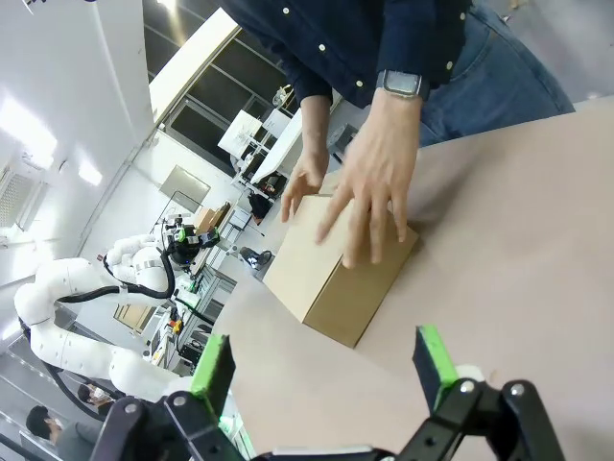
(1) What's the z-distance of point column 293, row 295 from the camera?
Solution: About 49.9 cm.
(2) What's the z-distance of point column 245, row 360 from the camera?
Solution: About 73.5 cm.
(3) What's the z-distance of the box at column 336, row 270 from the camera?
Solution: About 44.1 cm.
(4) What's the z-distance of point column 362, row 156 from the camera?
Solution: About 39.7 cm.
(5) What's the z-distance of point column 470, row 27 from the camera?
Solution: About 45.4 cm.
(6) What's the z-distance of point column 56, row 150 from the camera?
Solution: About 267.5 cm.
